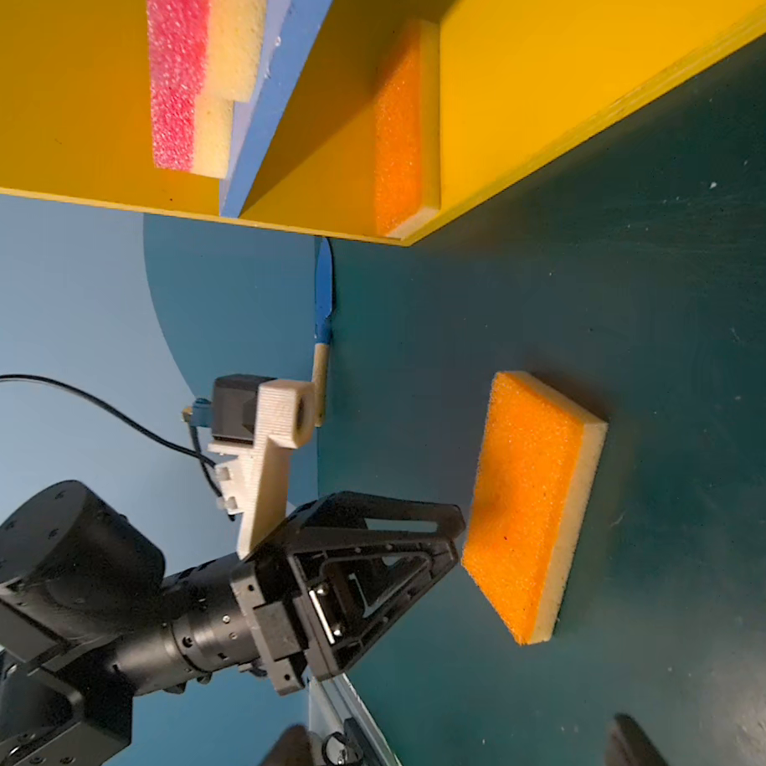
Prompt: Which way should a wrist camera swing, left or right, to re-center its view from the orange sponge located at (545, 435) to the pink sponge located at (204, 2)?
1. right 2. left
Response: 2.

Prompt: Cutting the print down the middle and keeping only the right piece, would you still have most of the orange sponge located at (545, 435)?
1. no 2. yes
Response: 2.

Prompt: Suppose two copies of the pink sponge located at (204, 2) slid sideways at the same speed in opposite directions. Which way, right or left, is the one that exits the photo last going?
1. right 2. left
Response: 1.

